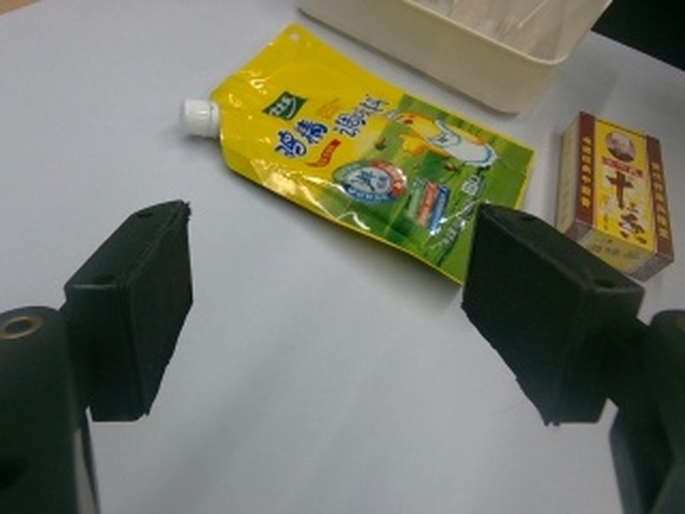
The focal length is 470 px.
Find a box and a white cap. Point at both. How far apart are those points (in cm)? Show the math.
Box: pixel (613, 198), depth: about 28.3 cm
White cap: pixel (200, 114), depth: about 26.9 cm
Gap across the image: about 25.5 cm
Depth gap = 28.3 - 26.9 = 1.4 cm
Straight-line distance = sqrt(gap across the image^2 + depth gap^2) = sqrt(25.5^2 + 1.4^2) = 25.5 cm
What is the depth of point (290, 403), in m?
0.20
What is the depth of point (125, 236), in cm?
9.0
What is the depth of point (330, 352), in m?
0.22
